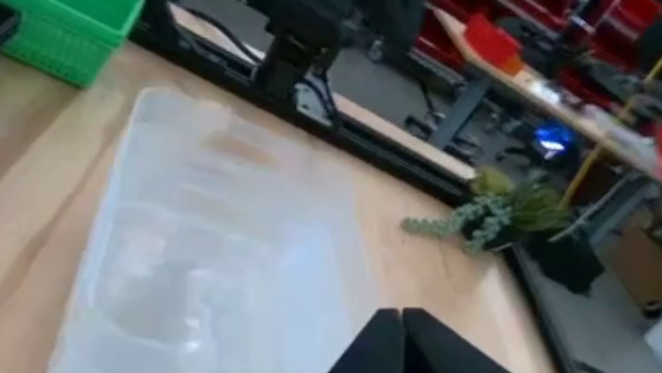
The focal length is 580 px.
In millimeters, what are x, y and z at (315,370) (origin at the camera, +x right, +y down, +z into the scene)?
(-11, 131, 402)

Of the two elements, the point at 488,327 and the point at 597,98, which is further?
the point at 597,98

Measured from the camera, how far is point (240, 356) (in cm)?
37.7

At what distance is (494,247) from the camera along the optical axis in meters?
0.708

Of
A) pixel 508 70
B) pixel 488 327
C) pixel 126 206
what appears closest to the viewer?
pixel 126 206

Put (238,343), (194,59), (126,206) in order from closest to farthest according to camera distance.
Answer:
(238,343), (126,206), (194,59)

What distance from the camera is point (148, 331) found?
35.4 centimetres

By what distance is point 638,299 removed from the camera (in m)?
3.243

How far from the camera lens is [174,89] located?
61.9 centimetres

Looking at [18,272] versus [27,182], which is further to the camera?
[27,182]

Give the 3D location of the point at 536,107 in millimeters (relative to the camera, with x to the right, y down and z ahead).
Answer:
(878, -333, 2462)

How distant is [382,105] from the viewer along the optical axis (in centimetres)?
346.8

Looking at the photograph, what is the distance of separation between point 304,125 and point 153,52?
0.621 feet

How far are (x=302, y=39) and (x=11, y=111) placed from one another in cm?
33.3

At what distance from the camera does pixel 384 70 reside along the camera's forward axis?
13.212ft

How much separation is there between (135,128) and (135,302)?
0.671 feet

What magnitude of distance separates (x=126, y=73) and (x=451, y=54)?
150.09 inches

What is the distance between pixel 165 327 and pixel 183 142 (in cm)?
22.7

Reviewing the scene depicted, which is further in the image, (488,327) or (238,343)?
(488,327)

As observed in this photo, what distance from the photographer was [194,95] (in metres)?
0.632

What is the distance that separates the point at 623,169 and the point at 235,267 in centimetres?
311.1

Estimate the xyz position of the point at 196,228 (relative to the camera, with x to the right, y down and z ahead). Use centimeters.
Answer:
(-10.7, 3.4, 45.8)

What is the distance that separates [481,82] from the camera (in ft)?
8.713
